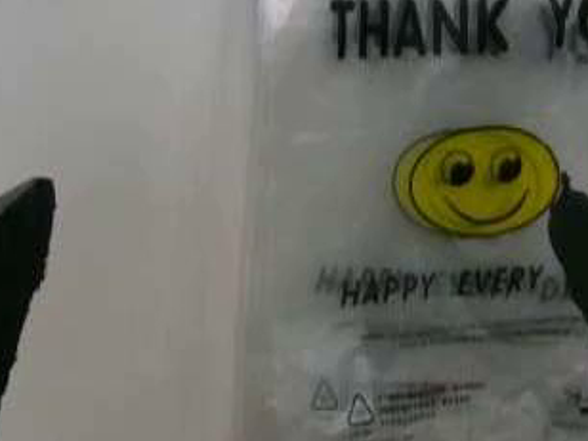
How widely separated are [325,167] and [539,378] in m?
0.20

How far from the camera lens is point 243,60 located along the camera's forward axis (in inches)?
17.45

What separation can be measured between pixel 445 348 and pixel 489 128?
4.75 inches

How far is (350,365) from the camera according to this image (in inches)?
17.52

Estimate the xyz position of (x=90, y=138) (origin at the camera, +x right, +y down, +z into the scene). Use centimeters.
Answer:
(-14.3, -4.4, 42.7)

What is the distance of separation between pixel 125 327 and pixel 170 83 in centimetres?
14.3

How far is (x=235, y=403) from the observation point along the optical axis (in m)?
0.50

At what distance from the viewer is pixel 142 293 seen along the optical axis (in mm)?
460

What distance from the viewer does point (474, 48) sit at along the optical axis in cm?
43.5

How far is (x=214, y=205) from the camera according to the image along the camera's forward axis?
1.511ft

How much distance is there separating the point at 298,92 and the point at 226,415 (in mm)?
210

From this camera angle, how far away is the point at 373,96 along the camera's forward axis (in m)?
0.43

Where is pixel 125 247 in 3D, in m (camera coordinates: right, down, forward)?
(-0.124, 0.014, 0.450)

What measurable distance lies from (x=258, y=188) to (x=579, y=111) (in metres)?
0.23

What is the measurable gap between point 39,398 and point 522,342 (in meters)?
0.36

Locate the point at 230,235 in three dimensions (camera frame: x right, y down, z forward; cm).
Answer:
(-4.8, 0.8, 46.9)

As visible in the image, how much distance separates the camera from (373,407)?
0.45m

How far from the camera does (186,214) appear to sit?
0.46m
